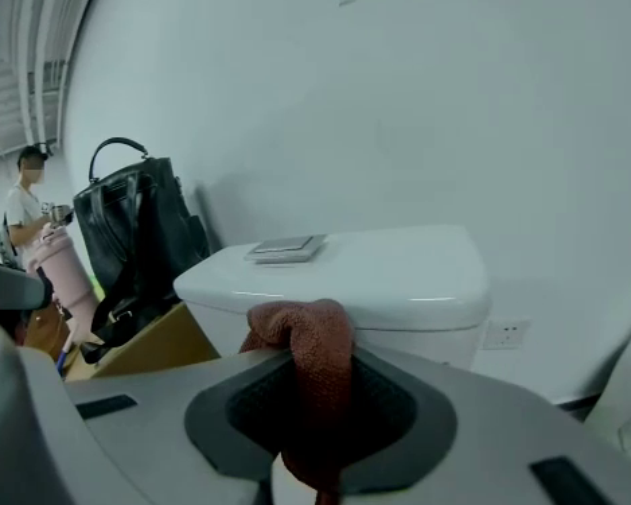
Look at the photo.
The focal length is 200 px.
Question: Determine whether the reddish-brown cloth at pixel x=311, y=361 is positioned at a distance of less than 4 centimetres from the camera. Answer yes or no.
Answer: No.

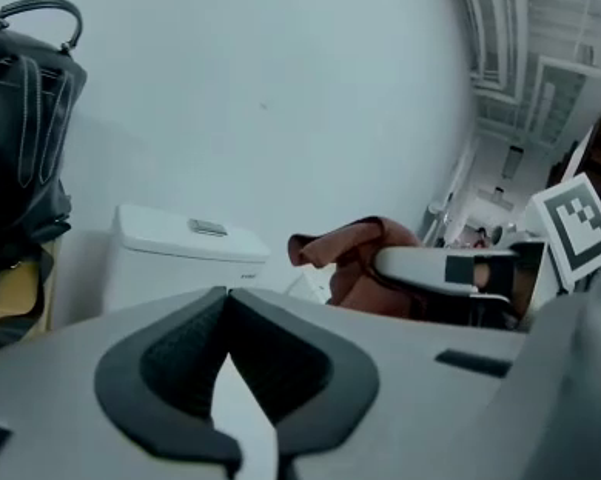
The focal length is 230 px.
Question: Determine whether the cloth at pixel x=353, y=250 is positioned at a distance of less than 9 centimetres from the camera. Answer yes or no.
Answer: No.

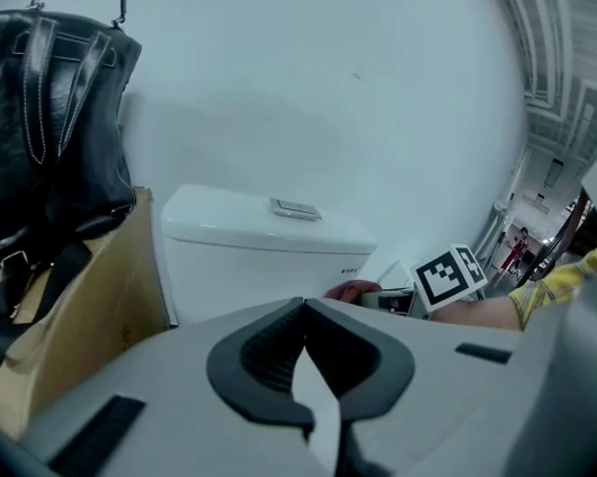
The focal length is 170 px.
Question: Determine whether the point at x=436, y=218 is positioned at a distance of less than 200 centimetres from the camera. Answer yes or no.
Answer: Yes.

